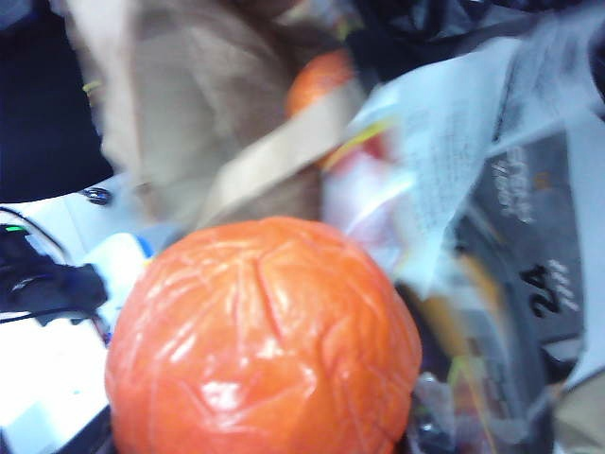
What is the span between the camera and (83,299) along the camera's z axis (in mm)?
488

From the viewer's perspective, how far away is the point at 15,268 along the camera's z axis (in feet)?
1.387

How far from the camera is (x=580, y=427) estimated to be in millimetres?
342

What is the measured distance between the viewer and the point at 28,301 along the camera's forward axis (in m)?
0.430

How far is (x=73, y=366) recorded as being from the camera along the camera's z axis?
50.9cm

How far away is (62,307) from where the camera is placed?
0.464 m

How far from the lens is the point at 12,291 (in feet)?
1.364

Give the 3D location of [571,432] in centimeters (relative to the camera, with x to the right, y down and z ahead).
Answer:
(21.2, 16.6, 34.5)

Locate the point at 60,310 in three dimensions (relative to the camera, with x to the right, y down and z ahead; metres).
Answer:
(-0.264, 0.091, 0.460)

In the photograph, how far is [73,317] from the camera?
19.01 inches

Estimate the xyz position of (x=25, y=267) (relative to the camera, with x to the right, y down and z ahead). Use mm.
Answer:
(-282, 41, 431)

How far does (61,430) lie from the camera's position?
498 millimetres
